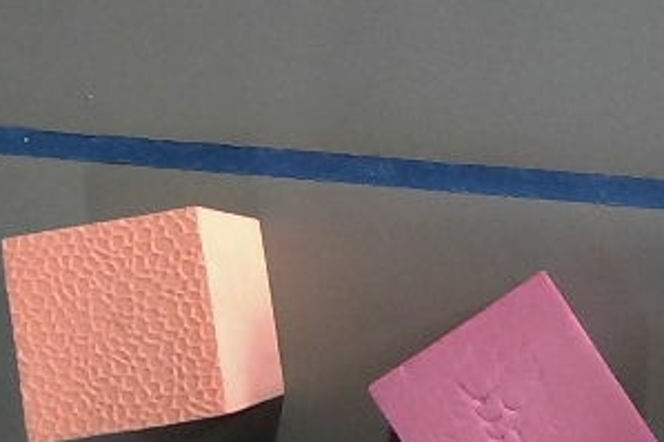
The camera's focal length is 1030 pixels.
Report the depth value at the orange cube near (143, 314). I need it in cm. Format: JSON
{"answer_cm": 29.1}
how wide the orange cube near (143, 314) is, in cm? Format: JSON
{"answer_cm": 7.8}
